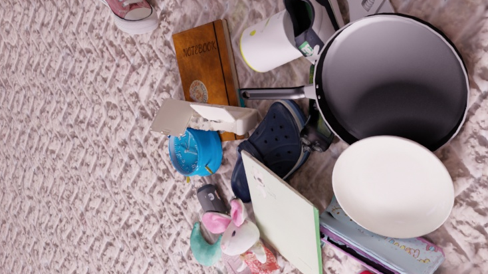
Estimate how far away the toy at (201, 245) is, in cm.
133.6
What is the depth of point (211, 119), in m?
1.048
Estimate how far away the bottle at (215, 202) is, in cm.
127.3
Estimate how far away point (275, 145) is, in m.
1.061
